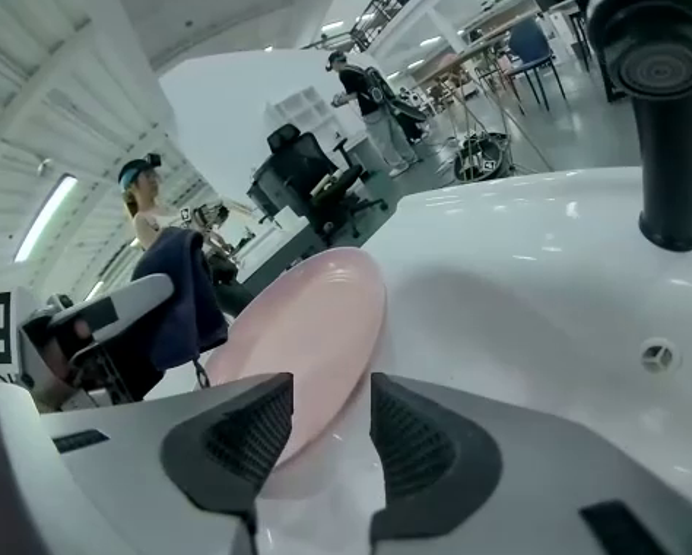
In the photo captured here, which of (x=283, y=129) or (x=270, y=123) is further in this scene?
(x=270, y=123)

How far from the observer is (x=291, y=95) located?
9.188 ft

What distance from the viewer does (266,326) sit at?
0.27 m

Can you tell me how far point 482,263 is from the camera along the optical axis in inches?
6.91

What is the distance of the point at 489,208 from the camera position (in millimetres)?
205

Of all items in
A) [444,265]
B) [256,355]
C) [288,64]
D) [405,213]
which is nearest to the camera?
[444,265]

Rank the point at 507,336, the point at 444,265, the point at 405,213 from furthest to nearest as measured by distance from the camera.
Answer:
the point at 405,213
the point at 444,265
the point at 507,336

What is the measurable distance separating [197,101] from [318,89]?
6.477ft

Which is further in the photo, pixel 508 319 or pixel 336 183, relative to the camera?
pixel 336 183

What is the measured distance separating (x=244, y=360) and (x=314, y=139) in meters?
2.21

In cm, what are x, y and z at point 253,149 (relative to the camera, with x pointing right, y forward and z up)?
(-123.8, 258.1, 173.5)

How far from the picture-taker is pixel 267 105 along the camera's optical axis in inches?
103.92

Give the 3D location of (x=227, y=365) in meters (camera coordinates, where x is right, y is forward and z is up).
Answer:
(-0.143, 0.239, -0.109)

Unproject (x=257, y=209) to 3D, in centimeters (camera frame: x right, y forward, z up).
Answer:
(-107.8, 251.6, 83.3)

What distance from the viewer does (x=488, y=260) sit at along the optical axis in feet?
0.57

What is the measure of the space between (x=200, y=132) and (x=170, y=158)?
1.32m

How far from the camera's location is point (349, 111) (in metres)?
3.31

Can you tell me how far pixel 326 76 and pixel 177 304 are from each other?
4.63m

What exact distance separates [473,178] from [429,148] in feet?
5.93

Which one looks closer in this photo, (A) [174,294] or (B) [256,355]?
(A) [174,294]

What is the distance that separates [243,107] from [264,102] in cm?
34.9

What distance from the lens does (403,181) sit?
215.2 cm

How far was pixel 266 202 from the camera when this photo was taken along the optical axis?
244.1 centimetres
